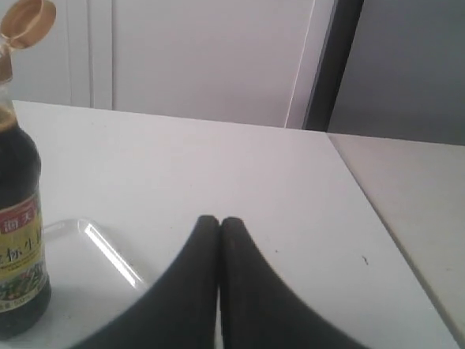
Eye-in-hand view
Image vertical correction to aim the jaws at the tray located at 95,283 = down
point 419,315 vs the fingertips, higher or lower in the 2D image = lower
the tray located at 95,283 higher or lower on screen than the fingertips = lower
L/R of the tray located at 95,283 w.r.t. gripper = left
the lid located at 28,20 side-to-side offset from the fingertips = left: 12.5cm
